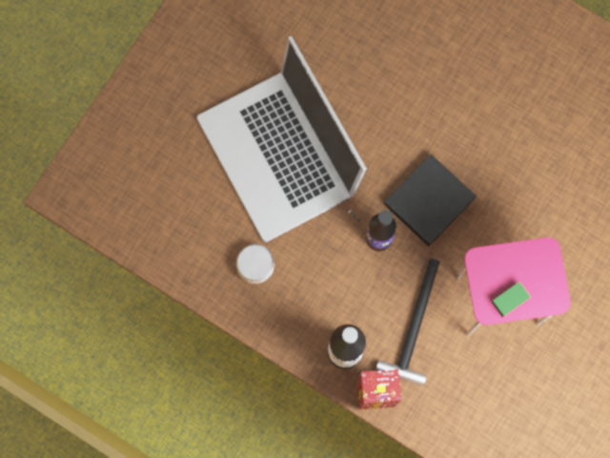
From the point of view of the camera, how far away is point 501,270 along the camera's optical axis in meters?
2.69

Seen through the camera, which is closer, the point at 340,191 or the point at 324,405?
the point at 340,191

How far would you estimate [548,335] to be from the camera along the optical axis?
9.635 feet

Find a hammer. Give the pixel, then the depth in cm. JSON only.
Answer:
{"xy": [414, 329], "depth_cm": 291.2}

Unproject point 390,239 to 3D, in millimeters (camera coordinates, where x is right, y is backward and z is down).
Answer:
(188, -2875, 24)

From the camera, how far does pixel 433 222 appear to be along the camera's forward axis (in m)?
2.96

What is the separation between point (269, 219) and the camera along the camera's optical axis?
2976 millimetres

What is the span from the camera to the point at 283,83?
3.04 m

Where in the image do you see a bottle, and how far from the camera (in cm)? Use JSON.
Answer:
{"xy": [380, 231], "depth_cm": 281.2}

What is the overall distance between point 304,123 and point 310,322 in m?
0.46

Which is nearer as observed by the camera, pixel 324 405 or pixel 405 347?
pixel 405 347

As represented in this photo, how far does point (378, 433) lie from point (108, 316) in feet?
2.75

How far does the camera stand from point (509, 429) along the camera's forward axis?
2.89m

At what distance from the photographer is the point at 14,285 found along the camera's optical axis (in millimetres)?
3740

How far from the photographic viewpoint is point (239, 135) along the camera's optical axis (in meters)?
3.02

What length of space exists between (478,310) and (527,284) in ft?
0.38

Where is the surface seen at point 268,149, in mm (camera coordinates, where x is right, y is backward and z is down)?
(-85, -3010, -184)

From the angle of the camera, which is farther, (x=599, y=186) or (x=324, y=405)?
(x=324, y=405)

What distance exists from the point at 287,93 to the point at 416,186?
14.73 inches
